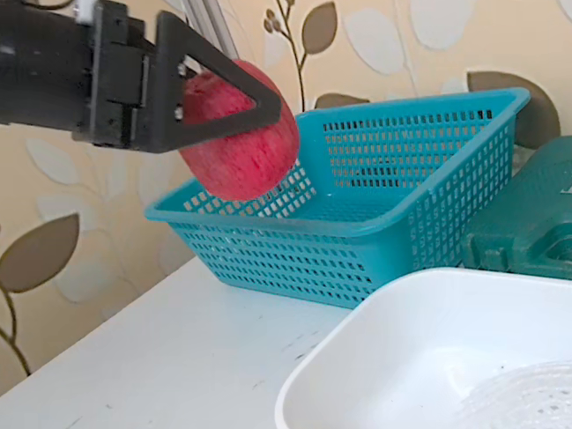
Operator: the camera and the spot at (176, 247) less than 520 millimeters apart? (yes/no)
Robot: no
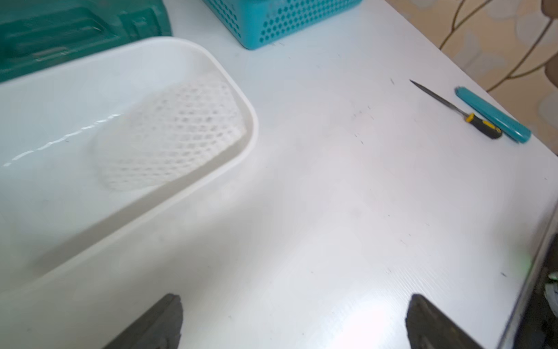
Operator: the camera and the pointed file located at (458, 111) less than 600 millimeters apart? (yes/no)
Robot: yes
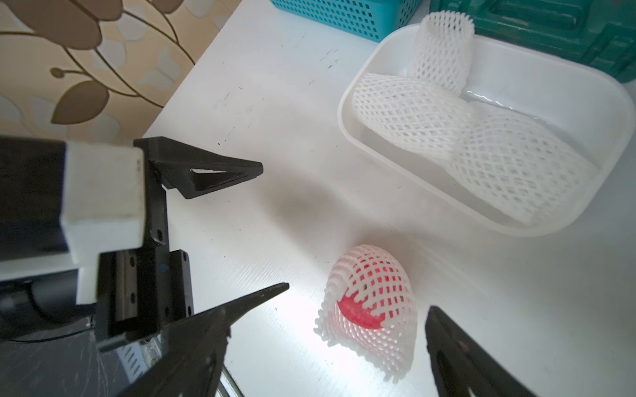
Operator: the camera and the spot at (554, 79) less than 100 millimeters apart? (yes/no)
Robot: no
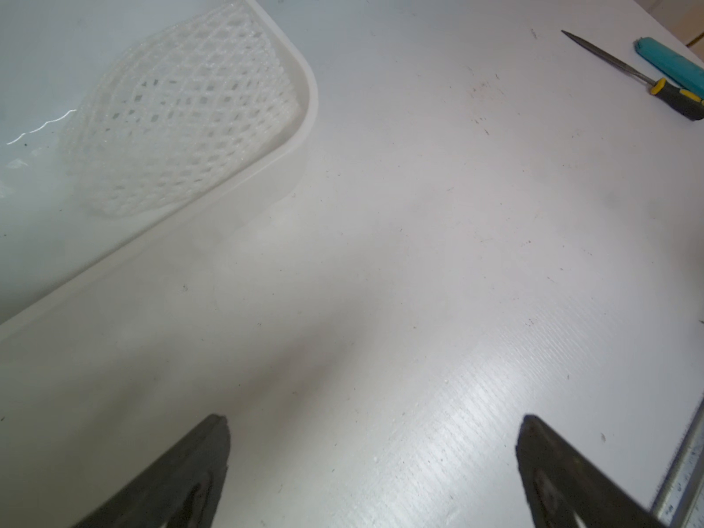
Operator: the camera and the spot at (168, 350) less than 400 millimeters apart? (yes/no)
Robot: yes
